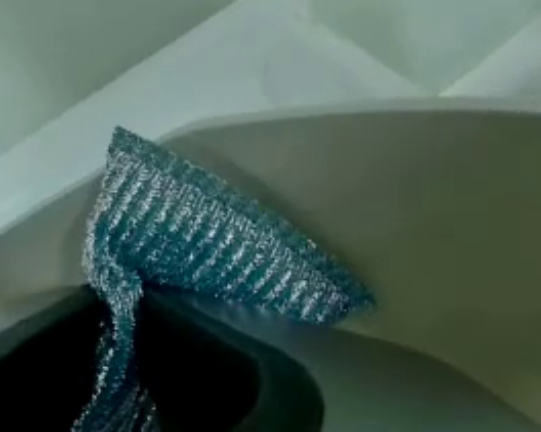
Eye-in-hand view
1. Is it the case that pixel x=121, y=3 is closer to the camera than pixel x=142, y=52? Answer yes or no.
Yes.
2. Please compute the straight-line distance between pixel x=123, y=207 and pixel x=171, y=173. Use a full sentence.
From pixel x=123, y=207 to pixel x=171, y=173 it is 2.2 cm.
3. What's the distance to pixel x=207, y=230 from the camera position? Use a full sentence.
Measured from the camera, pixel x=207, y=230 is 11.7 cm away.
